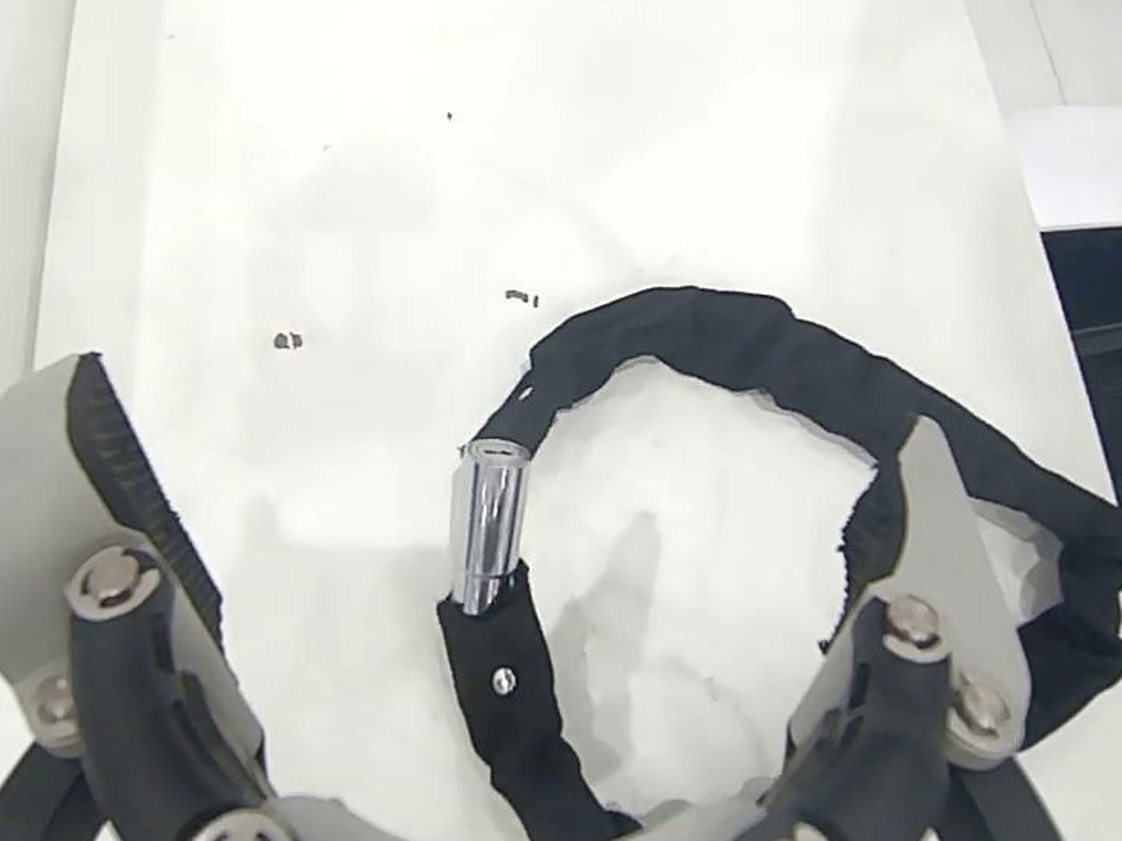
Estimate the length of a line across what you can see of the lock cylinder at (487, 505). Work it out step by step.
True size ≈ 4.9 cm
Edge pixels: (473, 613), (497, 439)
Size in pixels = √((497 − 473)² + (613 − 439)²) = 176 px
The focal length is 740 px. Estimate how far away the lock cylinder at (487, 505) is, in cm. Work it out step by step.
Distance = focal length × true size / size in pixels = 740 × 4.9 / 176 = 20.6 cm
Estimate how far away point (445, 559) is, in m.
0.230
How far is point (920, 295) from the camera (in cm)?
27.1
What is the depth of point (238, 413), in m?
0.237
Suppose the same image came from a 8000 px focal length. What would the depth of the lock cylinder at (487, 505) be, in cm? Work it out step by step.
Distance = focal length × true size / size in pixels = 8000 × 4.9 / 176 = 222.7 cm
